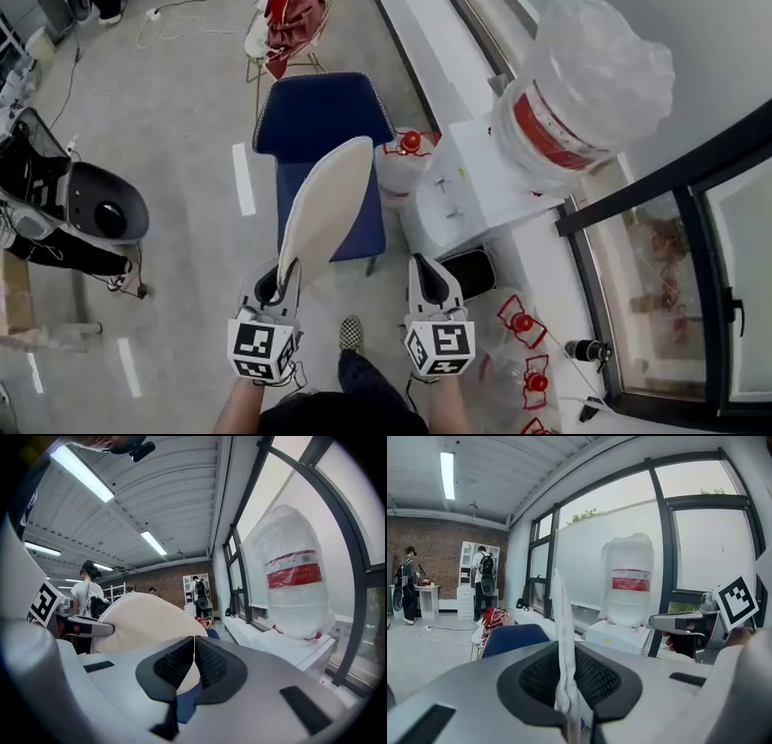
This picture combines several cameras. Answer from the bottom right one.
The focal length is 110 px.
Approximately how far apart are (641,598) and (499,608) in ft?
12.201

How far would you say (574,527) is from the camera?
5.578ft

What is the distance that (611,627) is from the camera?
630 millimetres

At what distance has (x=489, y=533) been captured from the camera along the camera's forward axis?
245.1cm

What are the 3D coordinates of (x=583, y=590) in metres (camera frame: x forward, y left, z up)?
(1.600, -0.059, -0.005)

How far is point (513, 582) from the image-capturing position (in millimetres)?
2524

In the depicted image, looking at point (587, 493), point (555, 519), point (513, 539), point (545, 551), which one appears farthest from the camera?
point (513, 539)

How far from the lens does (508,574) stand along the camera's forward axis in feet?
9.166

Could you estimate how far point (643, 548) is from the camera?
517 mm

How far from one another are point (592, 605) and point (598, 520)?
115.9 centimetres

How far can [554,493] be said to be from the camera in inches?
63.25

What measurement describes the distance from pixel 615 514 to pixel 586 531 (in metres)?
0.473

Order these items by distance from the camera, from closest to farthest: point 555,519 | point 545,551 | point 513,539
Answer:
point 555,519 → point 545,551 → point 513,539

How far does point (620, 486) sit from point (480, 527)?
11.478ft

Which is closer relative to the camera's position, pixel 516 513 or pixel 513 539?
pixel 516 513

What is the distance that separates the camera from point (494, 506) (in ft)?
6.492

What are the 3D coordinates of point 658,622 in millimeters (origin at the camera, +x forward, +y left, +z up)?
(205, -158, -66)

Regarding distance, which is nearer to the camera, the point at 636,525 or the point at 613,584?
the point at 613,584

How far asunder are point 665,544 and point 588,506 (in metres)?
1.270

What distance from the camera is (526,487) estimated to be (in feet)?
5.283

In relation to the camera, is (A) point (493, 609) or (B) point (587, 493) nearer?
(A) point (493, 609)

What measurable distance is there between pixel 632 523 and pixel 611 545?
0.874 m

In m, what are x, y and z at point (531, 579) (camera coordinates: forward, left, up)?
(2.459, 1.114, 0.249)
